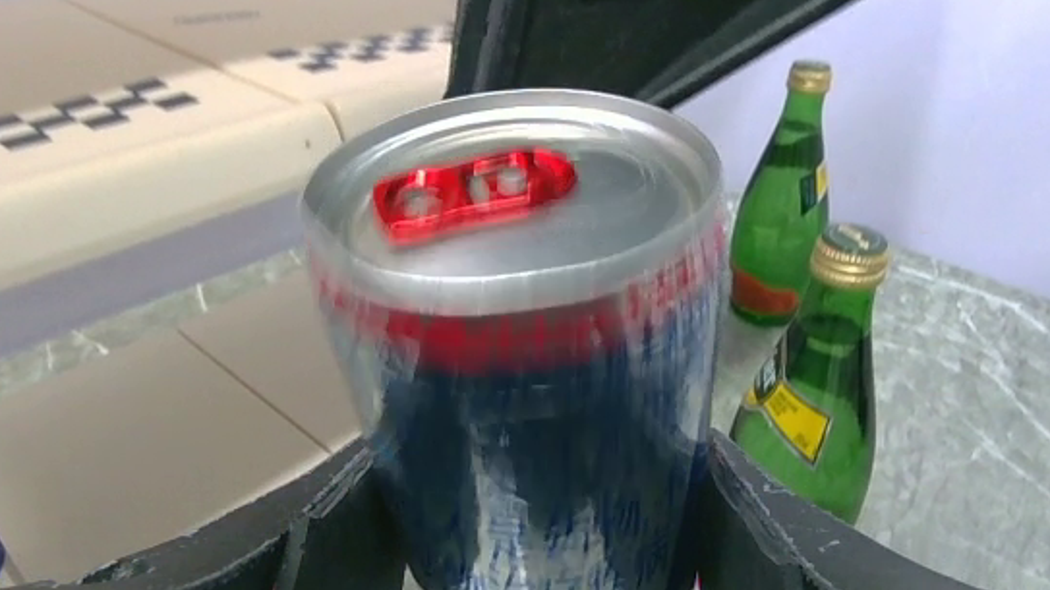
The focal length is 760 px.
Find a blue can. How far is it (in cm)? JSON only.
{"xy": [519, 244], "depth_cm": 8.2}
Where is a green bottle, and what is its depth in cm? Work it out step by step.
Location: (780, 219)
Edges: (746, 320), (831, 75)
Apparent size = √((831 - 746)² + (320 - 75)²) = 259 px
Actual size ≈ 18.1 cm
Distance from the camera = focal length · actual size / apparent size = 760 · 18.1 / 259 = 53.1 cm
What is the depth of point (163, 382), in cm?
46.0
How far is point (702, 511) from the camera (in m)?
0.122
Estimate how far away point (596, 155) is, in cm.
9.7
